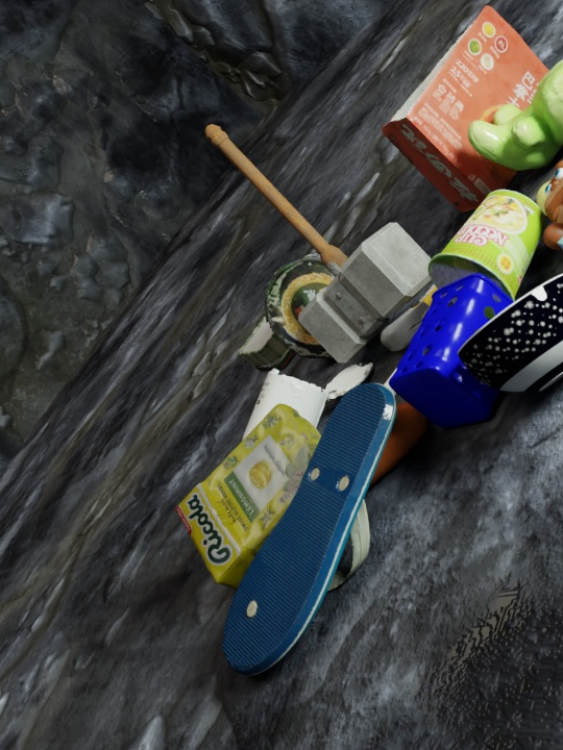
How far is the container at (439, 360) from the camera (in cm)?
90.5
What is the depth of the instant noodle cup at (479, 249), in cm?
98.9
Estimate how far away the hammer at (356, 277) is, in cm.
114.8
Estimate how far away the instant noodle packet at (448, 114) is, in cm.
123.2
